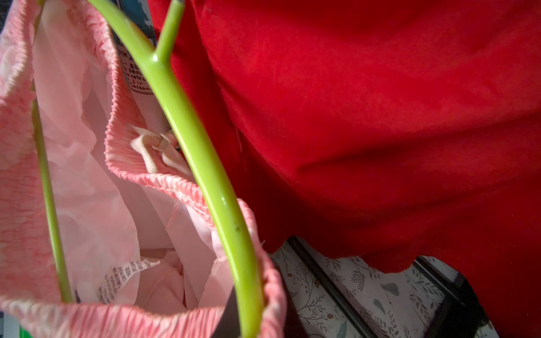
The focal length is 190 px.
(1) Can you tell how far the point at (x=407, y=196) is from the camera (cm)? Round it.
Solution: 16 cm from the camera.
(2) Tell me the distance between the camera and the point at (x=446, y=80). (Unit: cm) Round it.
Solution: Roughly 11 cm from the viewpoint.
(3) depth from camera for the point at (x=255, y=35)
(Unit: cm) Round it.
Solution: Roughly 12 cm.
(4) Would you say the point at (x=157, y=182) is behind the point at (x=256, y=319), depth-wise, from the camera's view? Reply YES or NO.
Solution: YES
